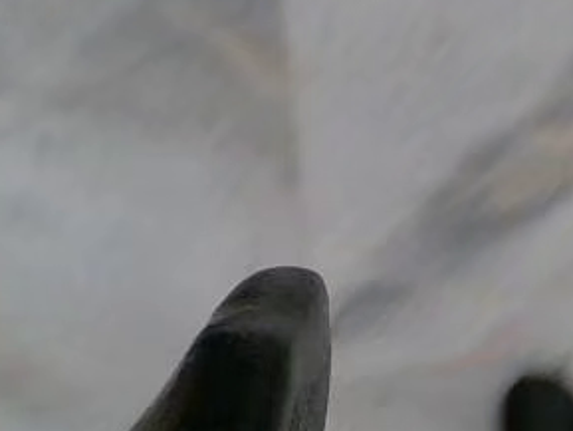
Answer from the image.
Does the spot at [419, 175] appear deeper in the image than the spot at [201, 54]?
no
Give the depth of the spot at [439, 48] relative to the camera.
63.8 cm
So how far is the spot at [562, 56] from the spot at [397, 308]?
23.4 cm
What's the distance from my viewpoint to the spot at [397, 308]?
62.9 cm
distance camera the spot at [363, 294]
64.1 cm
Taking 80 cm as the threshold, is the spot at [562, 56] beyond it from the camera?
no
